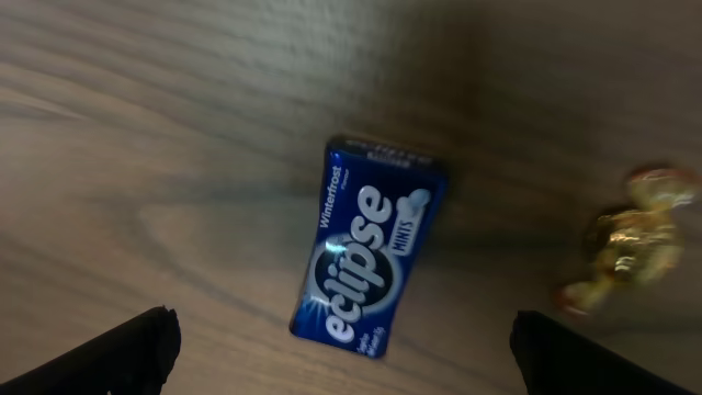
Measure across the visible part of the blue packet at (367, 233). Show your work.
Actual size ≈ 8.2 cm
Edge pixels: (337, 346), (391, 148)
Apparent size = sqrt((391 - 337)^2 + (346 - 148)^2) = 205 px
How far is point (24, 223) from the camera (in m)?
0.17
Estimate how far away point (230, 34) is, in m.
0.12
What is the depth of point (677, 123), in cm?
11.5
